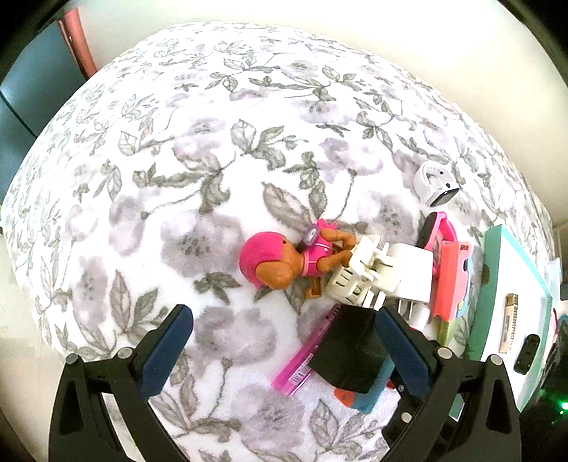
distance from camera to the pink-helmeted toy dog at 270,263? 128 millimeters
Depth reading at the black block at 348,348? 117 millimeters
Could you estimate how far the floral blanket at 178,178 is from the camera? 176 millimeters
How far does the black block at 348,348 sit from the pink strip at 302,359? 37 millimeters
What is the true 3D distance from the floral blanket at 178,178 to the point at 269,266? 124 millimeters
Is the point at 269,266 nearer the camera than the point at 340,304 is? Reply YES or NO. YES
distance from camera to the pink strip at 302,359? 136 millimeters
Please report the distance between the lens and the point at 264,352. 145 millimeters
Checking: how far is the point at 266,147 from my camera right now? 189 millimeters
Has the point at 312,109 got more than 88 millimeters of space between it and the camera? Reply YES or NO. YES
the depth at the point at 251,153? 186 millimeters
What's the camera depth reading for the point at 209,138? 189 millimeters
